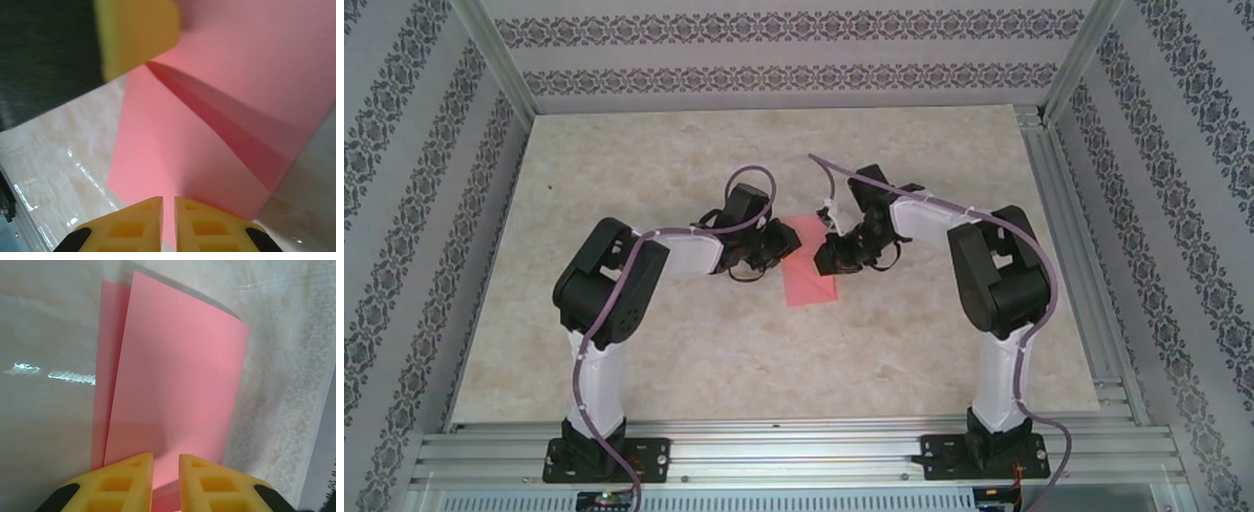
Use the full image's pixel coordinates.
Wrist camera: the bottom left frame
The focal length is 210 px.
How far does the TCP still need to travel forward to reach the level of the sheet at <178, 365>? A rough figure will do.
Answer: 2 centimetres
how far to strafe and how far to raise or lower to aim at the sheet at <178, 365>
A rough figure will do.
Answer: Right: 1 centimetre, up: 4 centimetres
